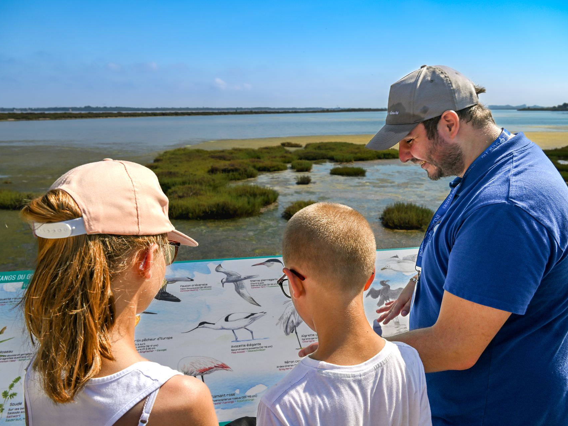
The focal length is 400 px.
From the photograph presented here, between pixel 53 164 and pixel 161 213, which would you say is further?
pixel 53 164

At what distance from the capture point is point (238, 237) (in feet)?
19.7

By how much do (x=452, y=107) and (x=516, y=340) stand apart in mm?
949

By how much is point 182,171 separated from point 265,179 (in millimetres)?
2721

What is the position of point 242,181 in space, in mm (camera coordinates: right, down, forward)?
(-1115, -860, 10886)

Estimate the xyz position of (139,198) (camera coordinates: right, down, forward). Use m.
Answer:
(-0.42, -0.04, 1.18)

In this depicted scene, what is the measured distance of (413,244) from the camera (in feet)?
20.3

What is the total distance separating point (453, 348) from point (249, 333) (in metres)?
1.46

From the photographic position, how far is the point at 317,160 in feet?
49.5

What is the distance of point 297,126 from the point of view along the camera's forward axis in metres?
50.6

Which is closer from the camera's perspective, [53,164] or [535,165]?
[535,165]

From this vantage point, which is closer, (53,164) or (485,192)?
(485,192)

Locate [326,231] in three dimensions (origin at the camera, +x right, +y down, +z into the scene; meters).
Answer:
(0.13, 0.06, 1.24)

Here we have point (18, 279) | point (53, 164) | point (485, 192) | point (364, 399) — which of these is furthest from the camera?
point (53, 164)

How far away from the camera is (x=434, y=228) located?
181 centimetres

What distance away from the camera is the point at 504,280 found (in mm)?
1212

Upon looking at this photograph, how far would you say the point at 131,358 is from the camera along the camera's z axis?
3.80 feet

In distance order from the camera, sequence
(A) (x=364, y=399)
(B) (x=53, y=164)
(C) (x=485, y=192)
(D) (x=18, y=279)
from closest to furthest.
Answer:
(A) (x=364, y=399), (C) (x=485, y=192), (D) (x=18, y=279), (B) (x=53, y=164)

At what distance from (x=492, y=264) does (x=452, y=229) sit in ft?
0.86

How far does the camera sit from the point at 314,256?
124 cm

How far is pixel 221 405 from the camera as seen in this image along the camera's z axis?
7.29 feet

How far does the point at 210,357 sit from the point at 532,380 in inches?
65.2

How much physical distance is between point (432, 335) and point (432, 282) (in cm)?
33
